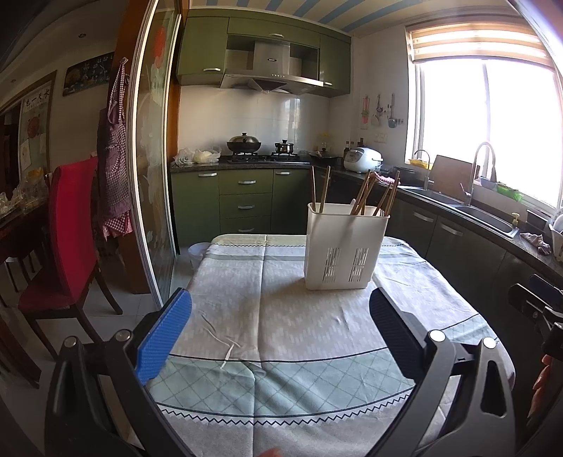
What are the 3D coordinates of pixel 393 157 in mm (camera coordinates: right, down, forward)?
(1005, -636, 1688)

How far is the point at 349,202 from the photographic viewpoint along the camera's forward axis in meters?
1.516

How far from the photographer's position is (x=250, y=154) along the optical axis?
2.010 metres

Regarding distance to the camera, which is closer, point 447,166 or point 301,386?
point 301,386

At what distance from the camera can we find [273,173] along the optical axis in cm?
184.6

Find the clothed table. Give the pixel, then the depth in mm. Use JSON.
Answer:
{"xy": [268, 317], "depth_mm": 335}

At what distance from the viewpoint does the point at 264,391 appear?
208 millimetres

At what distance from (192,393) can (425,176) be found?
5.536ft

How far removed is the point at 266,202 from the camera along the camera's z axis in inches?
76.06

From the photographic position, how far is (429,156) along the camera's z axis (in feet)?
4.336

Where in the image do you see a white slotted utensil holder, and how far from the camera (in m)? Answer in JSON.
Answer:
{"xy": [343, 246], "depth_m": 0.368}

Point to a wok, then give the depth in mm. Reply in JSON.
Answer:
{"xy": [244, 144], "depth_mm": 1821}

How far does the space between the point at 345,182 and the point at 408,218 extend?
60.7 cm

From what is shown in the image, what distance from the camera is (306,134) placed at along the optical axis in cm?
236.8

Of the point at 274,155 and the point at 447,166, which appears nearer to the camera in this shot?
the point at 447,166

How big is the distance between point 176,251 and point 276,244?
60.20 inches

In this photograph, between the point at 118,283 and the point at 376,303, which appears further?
the point at 118,283

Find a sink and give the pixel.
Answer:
(470,212)

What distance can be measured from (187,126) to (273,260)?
6.651 ft

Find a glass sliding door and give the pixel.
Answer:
(151,176)

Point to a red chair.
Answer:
(70, 232)

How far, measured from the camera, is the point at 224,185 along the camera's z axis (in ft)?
5.729

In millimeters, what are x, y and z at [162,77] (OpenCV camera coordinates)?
(-795, -1017, 1025)
